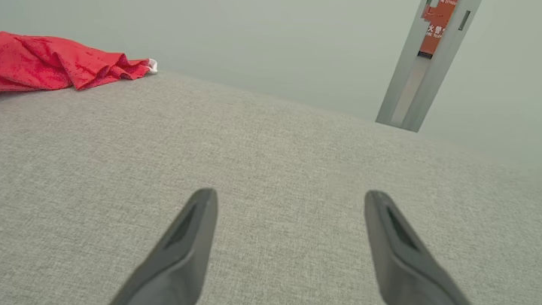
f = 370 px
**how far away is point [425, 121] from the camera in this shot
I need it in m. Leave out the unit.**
0.775

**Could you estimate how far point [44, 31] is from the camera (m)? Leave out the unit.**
0.763

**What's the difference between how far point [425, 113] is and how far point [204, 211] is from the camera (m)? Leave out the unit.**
0.674

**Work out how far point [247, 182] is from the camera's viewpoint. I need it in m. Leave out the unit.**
0.294

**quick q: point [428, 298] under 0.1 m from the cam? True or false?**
True

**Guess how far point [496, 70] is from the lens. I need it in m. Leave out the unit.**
0.707

